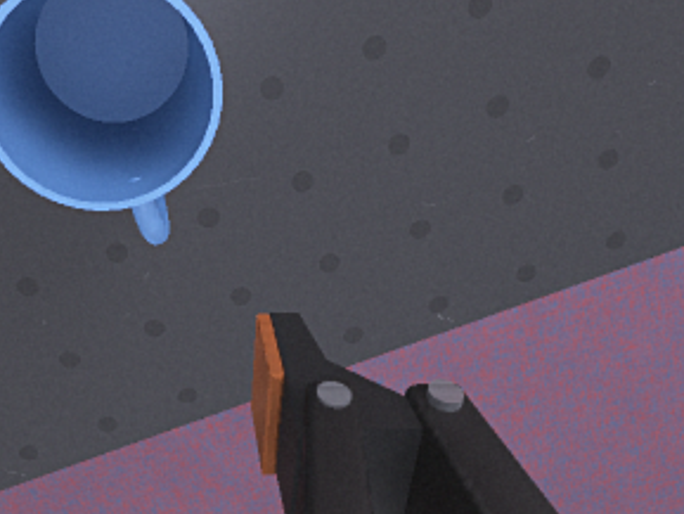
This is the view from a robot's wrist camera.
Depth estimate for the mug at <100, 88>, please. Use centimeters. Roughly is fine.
I'd estimate 28 centimeters.
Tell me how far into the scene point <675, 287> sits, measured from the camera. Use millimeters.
That's 1590 millimeters.
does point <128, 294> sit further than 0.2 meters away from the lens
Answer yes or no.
yes
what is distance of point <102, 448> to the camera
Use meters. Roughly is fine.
It's 0.39 meters away.
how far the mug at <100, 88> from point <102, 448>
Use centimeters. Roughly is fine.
25 centimeters
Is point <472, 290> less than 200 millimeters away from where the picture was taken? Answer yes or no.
no
